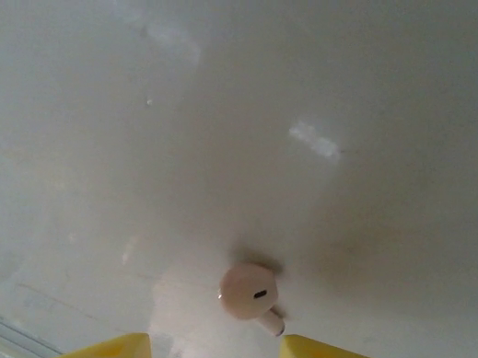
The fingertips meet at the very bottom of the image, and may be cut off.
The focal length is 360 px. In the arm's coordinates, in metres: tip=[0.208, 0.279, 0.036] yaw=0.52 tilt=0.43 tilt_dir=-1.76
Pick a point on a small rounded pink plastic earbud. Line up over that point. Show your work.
Small rounded pink plastic earbud: at (247, 296)
Going straight down, the gripper lands at: (226, 312)
Error right in the image ≈ 0.004 m
Error up in the image ≈ 0.007 m
Image right, in the arm's axes = (cos(yaw), sin(yaw)) = (cos(0.52), sin(0.52)) = (0.868, 0.497)
Image up, in the arm's axes = (-sin(yaw), cos(yaw)) = (-0.497, 0.868)
Move = error right × image right + error up × image up = 0.004 × (0.868, 0.497) + 0.007 × (-0.497, 0.868) = (0.000, 0.008) m
New position = tip + move = (0.208, 0.279) + (0.000, 0.008) = (0.208, 0.287) m
Distance to move = √(0.000² + 0.008²) = 0.008 m
Already lined up (within 0.02 m)? 0.008 < 0.02, so yes
